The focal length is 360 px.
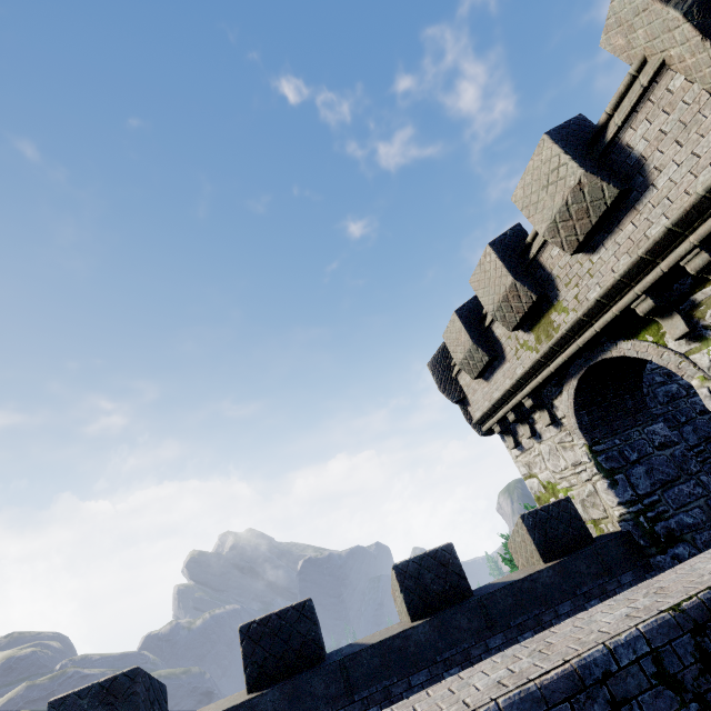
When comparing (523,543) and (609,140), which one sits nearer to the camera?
(609,140)

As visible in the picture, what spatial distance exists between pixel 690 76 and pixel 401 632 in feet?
30.8

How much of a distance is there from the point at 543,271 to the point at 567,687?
6.99 metres

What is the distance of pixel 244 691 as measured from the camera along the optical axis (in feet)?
20.5

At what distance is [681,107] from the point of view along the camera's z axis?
4.80 meters

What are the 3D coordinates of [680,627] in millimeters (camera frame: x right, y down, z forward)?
(2985, 2495, 3266)

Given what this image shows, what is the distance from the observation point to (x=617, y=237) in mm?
6035

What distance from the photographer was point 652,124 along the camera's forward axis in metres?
5.17

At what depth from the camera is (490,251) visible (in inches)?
332

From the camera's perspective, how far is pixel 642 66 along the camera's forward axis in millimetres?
5168

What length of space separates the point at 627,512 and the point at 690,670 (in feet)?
17.3

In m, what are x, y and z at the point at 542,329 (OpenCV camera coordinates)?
(4.28, -0.60, 8.13)

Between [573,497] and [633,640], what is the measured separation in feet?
22.1

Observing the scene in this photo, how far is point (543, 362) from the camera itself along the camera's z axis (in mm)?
8414

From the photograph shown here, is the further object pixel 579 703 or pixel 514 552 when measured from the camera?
pixel 514 552

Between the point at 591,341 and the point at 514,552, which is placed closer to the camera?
the point at 591,341

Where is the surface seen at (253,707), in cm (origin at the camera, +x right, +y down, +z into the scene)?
(-162, 559, 565)

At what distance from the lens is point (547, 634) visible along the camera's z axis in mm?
3818

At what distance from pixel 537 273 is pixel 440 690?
7.47m

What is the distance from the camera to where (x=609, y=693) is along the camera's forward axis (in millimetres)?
2979

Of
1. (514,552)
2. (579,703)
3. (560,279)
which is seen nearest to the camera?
(579,703)

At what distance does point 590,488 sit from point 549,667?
6665 millimetres

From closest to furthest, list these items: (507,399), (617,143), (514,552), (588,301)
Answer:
(617,143)
(588,301)
(514,552)
(507,399)
